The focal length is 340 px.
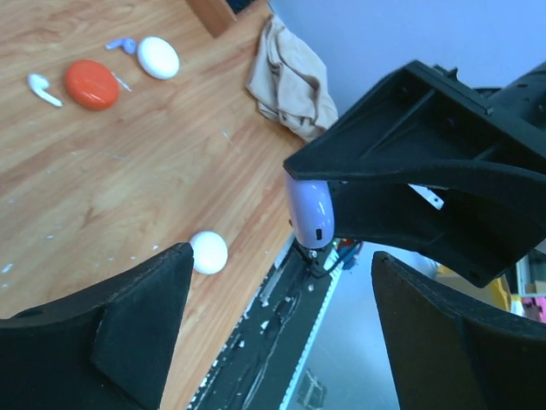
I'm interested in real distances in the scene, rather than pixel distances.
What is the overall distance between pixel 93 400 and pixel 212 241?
319mm

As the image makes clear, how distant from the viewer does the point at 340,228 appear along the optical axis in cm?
20.6

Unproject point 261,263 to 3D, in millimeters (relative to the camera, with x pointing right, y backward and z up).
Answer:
(-15, -466, -80)

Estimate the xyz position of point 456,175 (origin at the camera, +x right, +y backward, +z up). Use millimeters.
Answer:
(80, -146, 13)

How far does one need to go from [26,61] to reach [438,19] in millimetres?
642

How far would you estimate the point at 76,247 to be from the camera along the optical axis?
1.011 ft

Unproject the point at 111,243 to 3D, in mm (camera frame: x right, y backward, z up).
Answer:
(-156, -331, -37)

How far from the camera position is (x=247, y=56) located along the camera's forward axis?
1.816 ft

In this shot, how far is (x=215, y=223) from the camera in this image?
42.7cm

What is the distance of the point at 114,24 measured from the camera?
39.2 cm

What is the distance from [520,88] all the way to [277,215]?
14.27 inches

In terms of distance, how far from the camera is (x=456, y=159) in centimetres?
14.4

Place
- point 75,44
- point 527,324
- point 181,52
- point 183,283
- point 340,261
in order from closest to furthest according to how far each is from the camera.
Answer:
point 527,324 → point 183,283 → point 75,44 → point 181,52 → point 340,261

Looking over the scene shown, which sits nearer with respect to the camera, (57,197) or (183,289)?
(183,289)

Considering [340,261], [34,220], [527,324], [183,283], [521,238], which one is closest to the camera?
[527,324]

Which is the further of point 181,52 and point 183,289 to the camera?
point 181,52

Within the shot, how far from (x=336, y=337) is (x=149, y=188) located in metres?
0.371

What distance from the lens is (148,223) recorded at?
364mm

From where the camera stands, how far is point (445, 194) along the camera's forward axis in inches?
7.87

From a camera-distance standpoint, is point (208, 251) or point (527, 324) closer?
point (527, 324)

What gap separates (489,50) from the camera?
0.610 metres

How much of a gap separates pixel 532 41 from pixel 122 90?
0.666 metres

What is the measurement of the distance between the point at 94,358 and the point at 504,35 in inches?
29.82
